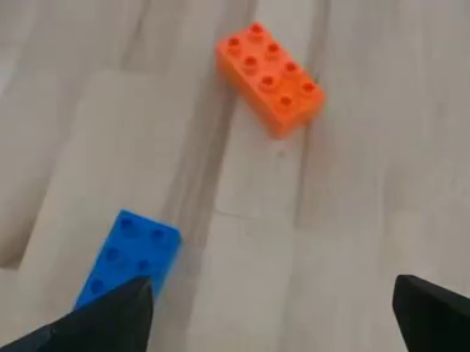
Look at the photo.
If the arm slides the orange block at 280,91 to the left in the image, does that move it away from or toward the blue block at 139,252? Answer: toward
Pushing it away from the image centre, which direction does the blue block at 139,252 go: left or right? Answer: left
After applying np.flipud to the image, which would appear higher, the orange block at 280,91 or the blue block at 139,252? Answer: the blue block
